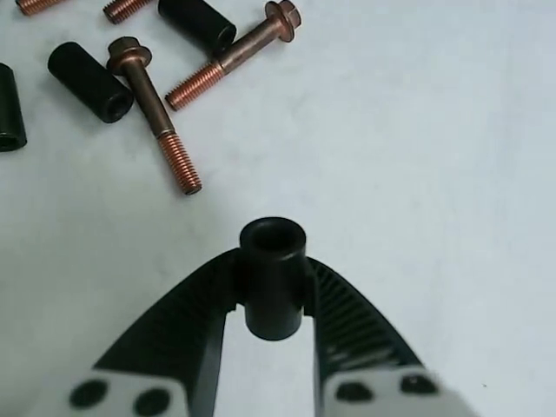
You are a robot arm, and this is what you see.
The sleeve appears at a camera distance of 6 inches.
